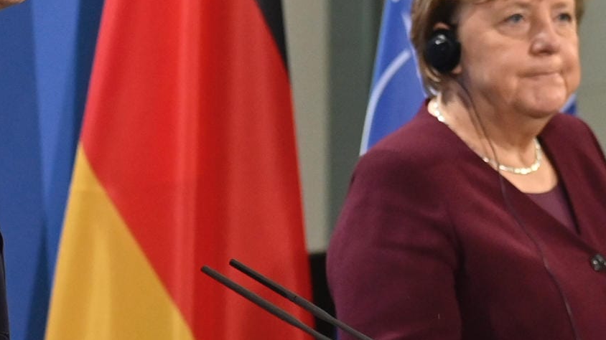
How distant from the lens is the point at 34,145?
4916 millimetres

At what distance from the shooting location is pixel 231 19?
520 centimetres

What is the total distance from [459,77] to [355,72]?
2.87 meters

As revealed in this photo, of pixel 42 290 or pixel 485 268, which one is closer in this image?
pixel 485 268

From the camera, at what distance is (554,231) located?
14.5 ft

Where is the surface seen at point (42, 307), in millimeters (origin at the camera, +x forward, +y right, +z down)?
(5006, -435, 230)

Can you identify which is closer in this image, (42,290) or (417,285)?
(417,285)

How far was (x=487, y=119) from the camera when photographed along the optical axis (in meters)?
4.58

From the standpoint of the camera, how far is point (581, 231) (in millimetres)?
4515

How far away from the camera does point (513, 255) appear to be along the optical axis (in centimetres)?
424

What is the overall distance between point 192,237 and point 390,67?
890 mm

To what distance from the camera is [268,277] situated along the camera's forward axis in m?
5.23

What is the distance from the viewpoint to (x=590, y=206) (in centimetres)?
463

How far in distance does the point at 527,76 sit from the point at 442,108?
0.65 feet

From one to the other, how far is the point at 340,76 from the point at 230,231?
2.40 meters

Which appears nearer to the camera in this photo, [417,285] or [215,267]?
[417,285]

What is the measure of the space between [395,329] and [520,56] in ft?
1.83

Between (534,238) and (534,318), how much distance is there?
188mm

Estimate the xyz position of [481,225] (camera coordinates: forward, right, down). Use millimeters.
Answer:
(4263, 253, 79)

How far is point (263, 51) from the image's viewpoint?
525 centimetres

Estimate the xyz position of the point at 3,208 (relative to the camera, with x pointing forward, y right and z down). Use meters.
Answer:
(4.83, -0.48, 0.06)
